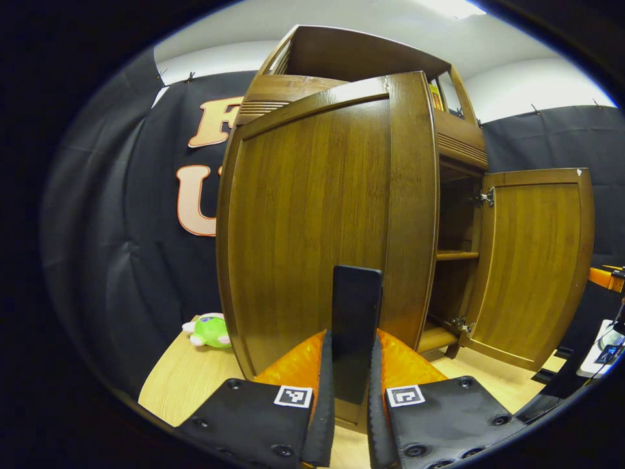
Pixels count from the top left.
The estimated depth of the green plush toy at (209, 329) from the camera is 48 cm.
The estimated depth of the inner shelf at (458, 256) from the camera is 37 cm.
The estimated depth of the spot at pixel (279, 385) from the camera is 7 cm.
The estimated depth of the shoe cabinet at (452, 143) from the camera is 33 cm.
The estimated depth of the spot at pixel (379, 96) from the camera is 14 cm.
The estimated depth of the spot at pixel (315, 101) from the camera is 18 cm.
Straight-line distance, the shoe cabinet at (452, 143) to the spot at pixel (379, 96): 32 cm.
